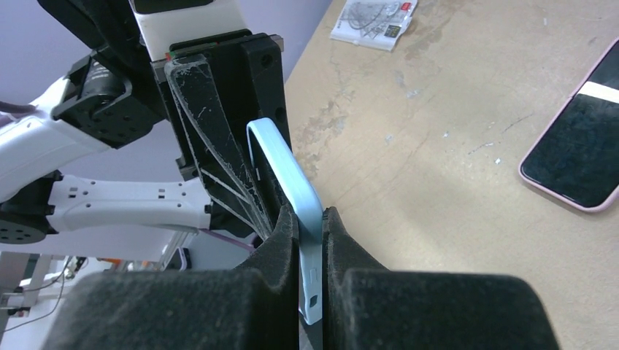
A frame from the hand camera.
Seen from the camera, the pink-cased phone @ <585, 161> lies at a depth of 27.0 cm.
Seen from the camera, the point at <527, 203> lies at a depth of 30.4 cm.
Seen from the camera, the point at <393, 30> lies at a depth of 48.7 cm.
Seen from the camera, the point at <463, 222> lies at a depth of 34.5 cm.
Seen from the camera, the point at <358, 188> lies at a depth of 46.9 cm.
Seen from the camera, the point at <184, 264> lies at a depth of 78.7 cm.
